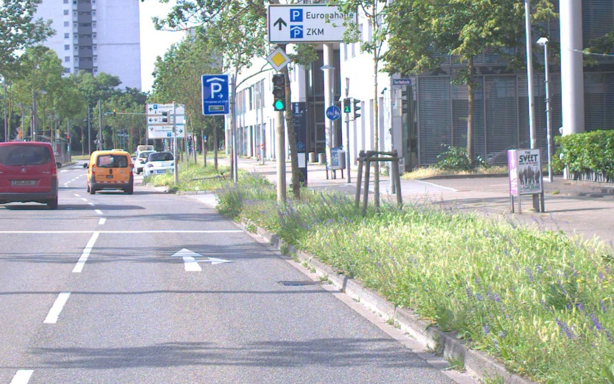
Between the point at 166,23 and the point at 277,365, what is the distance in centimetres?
2654

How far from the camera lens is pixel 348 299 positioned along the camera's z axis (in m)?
16.5

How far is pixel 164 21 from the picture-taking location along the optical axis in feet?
122

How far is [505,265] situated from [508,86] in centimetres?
4818

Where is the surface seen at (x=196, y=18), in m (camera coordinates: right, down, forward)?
(-2.66, -4.12, 37.17)

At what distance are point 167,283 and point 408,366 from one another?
7605 mm

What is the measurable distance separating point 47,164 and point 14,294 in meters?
24.9

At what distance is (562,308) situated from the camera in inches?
452

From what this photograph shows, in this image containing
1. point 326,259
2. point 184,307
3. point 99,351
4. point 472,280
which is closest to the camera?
point 99,351

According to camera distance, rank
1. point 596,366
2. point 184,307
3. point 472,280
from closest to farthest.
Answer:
point 596,366 → point 472,280 → point 184,307

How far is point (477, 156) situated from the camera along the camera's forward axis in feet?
194

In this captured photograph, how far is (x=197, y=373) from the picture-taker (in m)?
10.9

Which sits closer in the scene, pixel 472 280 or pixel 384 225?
pixel 472 280

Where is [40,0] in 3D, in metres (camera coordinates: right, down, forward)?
(-12.87, -9.18, 74.45)

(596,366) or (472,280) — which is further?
(472,280)

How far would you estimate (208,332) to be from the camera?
13.3 meters

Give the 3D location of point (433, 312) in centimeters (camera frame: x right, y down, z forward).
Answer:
(104, 98, 1280)

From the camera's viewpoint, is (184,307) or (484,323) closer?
(484,323)

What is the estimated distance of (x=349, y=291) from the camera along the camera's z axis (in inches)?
683

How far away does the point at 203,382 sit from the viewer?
34.0 ft

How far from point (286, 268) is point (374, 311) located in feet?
18.6

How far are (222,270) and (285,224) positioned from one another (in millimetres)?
7438

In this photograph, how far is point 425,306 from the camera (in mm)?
13449
